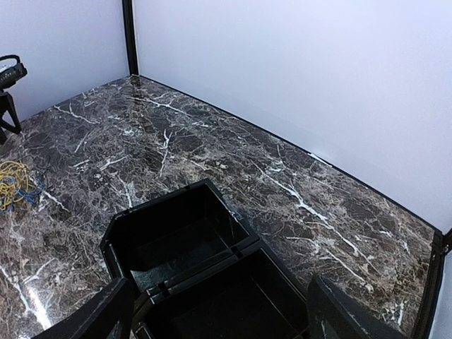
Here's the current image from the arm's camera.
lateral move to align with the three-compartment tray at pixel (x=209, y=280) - left by 1.1 centimeters
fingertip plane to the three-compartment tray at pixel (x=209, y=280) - 10.4 centimeters
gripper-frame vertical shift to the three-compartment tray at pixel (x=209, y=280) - down by 12.3 centimeters
